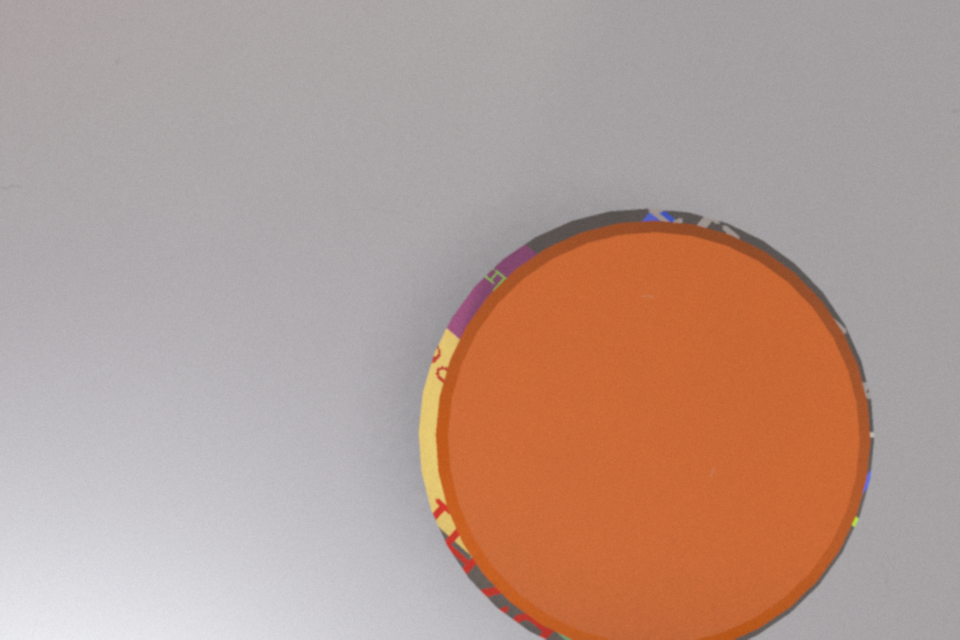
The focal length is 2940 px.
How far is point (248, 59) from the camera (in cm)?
59.9
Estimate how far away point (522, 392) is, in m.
0.469
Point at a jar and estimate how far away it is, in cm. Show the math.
Position in the image: (646, 431)
Edges: (420, 424), (872, 424)
Span in the image = 872 - 420 = 452 px
True span ≈ 7.5 cm
Distance = focal length · true span / span in the image = 2940 · 7.5 / 452 = 48.8 cm
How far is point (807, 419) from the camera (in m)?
0.469
